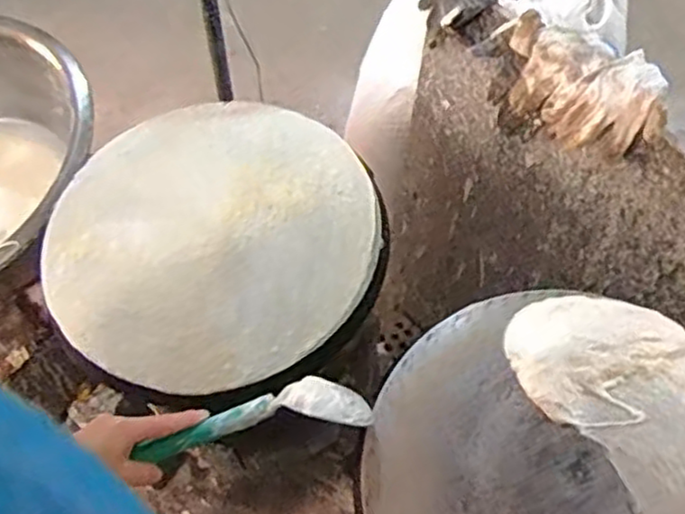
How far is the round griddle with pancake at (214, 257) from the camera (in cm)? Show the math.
Edges: (39, 259), (387, 259)
Real size ~ 39.6 cm
Apparent size = 387 - 39 = 348 px
Focal length ~ 710 px
Distance = focal length * real size / apparent size = 710 * 39.6 / 348 = 80.8 cm
